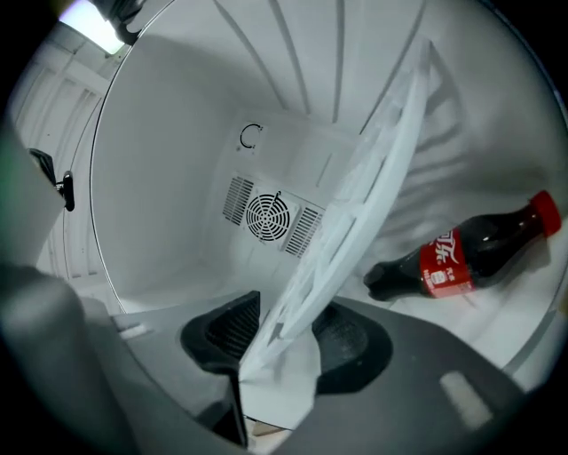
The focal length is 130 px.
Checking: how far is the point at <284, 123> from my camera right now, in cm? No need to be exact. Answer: That's 19 centimeters.
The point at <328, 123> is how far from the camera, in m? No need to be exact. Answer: I'd say 0.16 meters.
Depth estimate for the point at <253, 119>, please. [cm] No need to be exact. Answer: Around 20 centimeters.
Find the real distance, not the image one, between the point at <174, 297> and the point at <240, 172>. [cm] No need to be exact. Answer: Around 26 centimeters.
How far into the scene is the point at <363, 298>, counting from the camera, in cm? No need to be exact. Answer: About 21 centimeters.
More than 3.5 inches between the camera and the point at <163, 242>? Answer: yes
